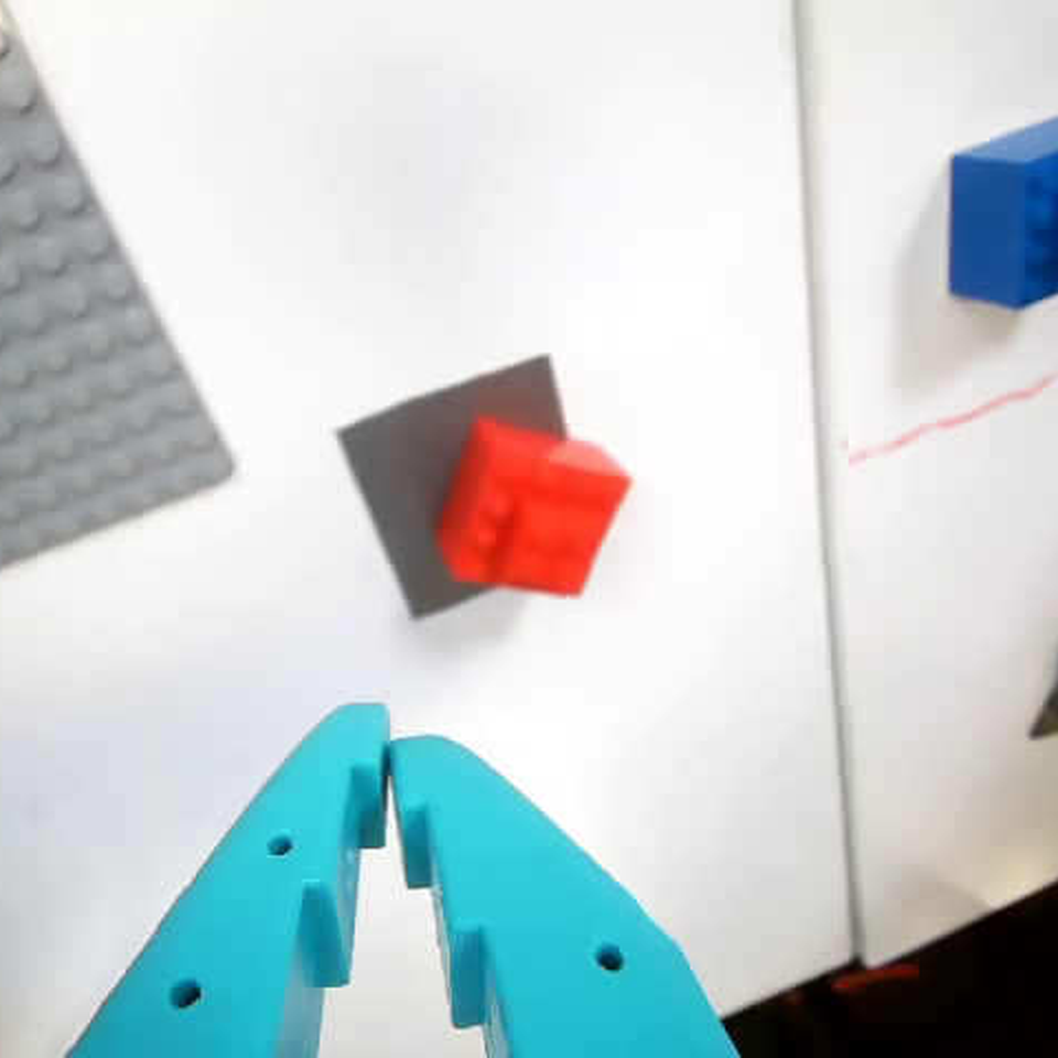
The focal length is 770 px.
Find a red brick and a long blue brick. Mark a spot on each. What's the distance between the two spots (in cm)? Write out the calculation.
Red brick: pixel (530, 508), depth ≈ 14.5 cm
Long blue brick: pixel (1045, 201), depth ≈ 13.9 cm
Difference across the image ≈ 10.8 cm
Depth difference = 14.5 - 13.9 = 0.6 cm
Distance = √(difference across the image² + depth difference²) = √(10.8² + 0.6²) = 10.8 cm
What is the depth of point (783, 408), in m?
0.172
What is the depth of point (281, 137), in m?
0.128
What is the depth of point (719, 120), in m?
0.141
